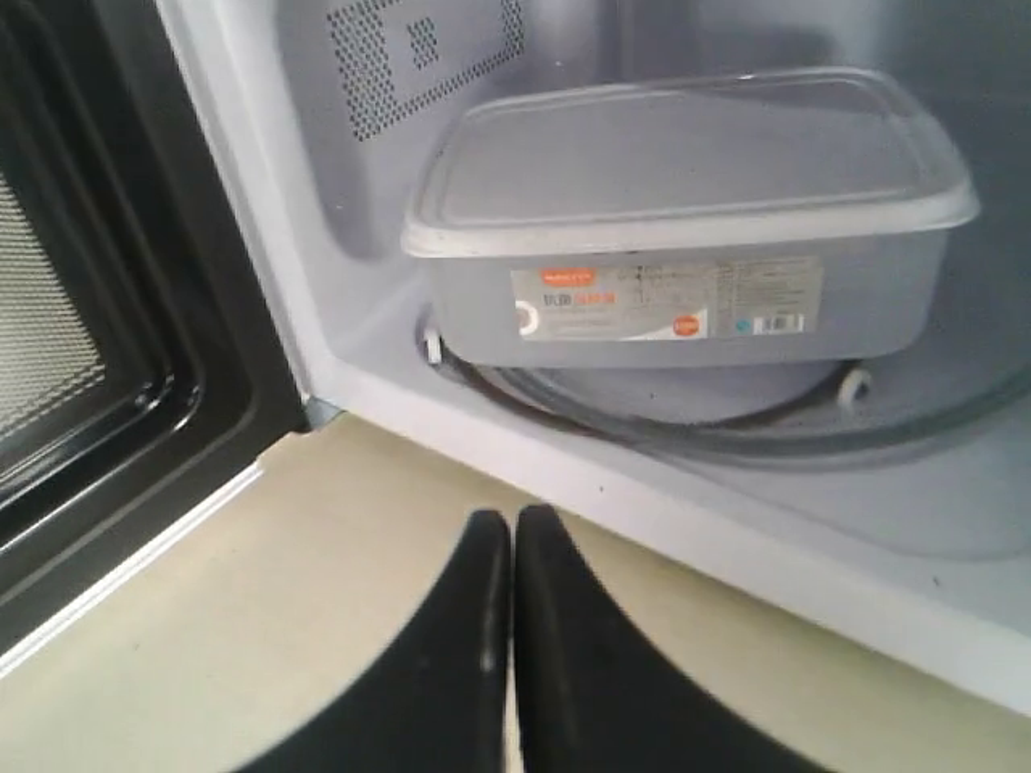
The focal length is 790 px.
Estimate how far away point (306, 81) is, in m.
0.298
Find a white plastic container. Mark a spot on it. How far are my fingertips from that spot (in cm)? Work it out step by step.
Where the fingertips would meet: at (509, 563), depth ≈ 12.0 cm
White plastic container: at (677, 179), depth ≈ 27.5 cm
Forward = object depth − fingertip depth = 27.5 − 12.0 = 15.5 cm
Right of the fingertips ≈ 5.7 cm
Down from the fingertips ≈ -9.2 cm
Total distance = √(forward² + right² + down²) = √(15.5² + 5.7² + (-9.2)²) = 18.9 cm
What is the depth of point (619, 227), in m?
0.256
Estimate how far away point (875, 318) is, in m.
0.267
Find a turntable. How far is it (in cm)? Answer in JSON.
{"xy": [902, 422], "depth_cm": 26.9}
